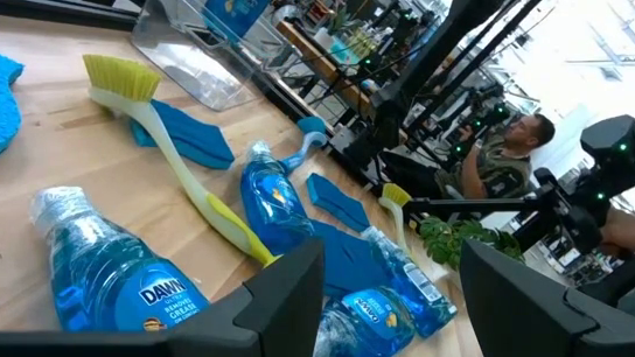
Query: quick one: does the soap bottle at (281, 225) move right or left to get to the blue sponge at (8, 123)? Return JSON.
Result: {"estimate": "left"}
Query: Which vertical direction in image space decreases the gripper's distance from the blue sponge? Return JSON.
Result: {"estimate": "up"}
Query: which way does the soap bottle move in the image to get to the blue sponge, up or down? Return JSON.
Result: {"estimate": "up"}
